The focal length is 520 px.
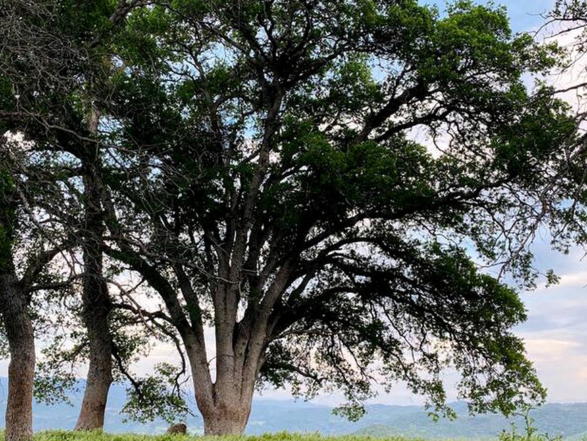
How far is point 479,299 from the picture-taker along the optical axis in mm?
17914

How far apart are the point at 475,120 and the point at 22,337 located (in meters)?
15.6

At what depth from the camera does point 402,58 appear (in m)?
18.0

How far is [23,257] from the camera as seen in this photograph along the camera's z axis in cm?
1152

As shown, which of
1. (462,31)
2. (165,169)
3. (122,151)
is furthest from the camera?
(462,31)

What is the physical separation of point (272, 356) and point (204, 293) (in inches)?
181

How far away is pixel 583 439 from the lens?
25.4 feet

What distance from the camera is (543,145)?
46.5 feet

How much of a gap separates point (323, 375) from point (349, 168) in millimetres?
10629

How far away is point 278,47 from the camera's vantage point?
19.0 metres

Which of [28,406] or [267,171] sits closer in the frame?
[28,406]

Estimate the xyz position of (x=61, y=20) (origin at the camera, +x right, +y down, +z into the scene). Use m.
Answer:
(-4.59, -3.94, 10.14)

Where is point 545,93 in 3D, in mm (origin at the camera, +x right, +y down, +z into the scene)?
(3104, -1556, 6736)

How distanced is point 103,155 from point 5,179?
562cm

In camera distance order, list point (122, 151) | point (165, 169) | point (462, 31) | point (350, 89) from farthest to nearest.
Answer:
point (350, 89) → point (462, 31) → point (165, 169) → point (122, 151)

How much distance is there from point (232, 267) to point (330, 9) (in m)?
9.11

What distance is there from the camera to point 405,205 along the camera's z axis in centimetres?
1694

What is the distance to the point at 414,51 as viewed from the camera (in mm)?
17391

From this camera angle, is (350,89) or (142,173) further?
(350,89)

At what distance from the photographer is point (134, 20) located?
54.9ft

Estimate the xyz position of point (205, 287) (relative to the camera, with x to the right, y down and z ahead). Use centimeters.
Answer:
(-334, 255, 1926)

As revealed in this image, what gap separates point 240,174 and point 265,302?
15.5 ft
